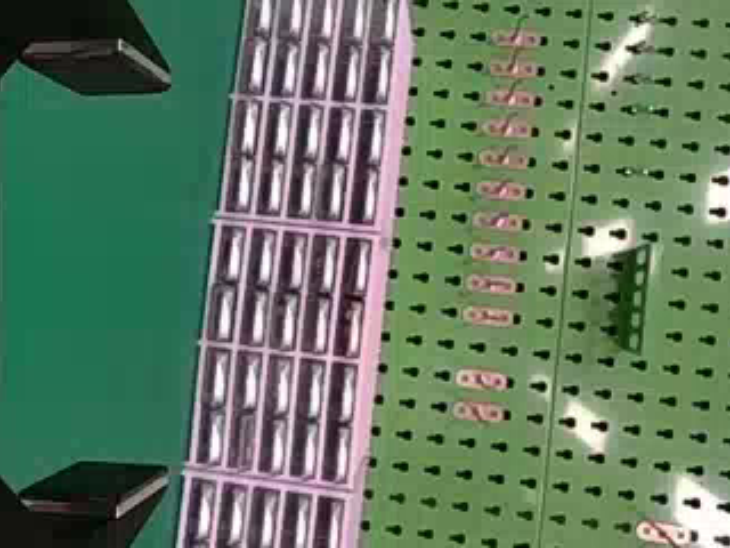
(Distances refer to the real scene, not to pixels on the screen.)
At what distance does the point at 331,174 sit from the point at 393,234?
17.6cm

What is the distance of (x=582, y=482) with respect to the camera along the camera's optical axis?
0.720 m

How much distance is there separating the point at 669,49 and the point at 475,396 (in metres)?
0.633

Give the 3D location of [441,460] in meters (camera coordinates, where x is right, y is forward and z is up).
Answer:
(0.119, 0.752, -0.289)

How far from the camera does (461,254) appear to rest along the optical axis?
790 mm

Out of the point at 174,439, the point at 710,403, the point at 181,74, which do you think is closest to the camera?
the point at 181,74

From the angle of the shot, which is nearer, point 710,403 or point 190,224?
point 190,224

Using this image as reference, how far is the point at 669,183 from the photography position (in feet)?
2.384

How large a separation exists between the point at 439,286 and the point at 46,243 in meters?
0.514

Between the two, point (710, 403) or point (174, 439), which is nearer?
point (174, 439)

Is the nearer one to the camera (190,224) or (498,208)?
(190,224)

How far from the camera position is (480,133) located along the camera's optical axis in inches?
30.61

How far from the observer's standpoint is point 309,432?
636mm

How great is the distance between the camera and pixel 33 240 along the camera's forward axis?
0.402 metres

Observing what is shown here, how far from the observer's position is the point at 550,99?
761 millimetres

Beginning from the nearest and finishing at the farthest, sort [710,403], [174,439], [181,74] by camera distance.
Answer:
[181,74]
[174,439]
[710,403]

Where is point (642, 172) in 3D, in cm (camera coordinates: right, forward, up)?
(43.6, 73.7, 16.0)

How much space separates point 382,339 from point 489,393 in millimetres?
188

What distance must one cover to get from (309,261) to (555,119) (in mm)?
453

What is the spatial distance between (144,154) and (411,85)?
44.3cm

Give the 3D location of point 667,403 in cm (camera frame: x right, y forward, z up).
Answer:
(47.5, 72.7, -20.3)

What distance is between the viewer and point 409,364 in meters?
0.770

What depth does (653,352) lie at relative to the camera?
714 millimetres
